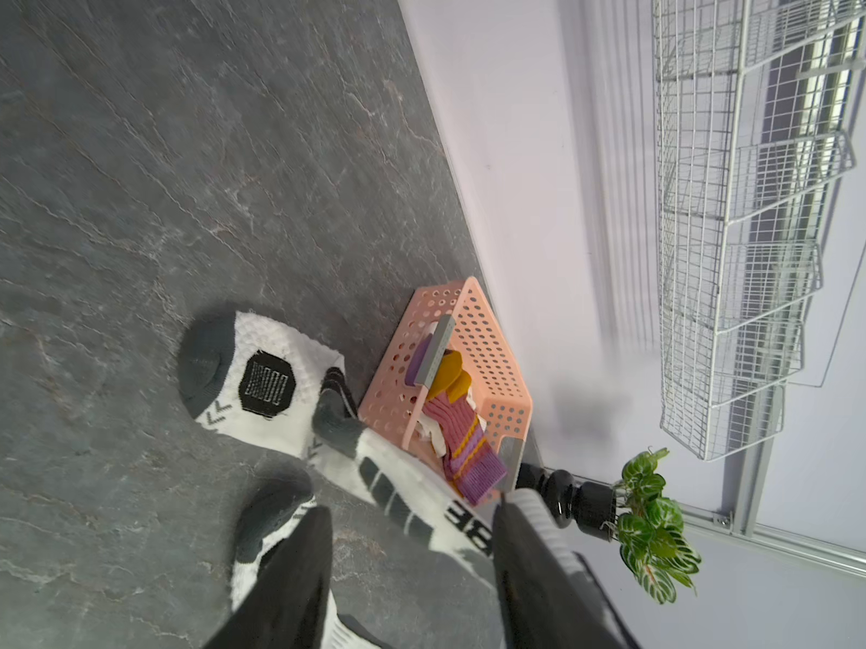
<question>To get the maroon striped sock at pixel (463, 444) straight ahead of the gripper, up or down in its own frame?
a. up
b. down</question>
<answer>b.</answer>
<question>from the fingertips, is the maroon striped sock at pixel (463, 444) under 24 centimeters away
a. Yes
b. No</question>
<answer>b.</answer>
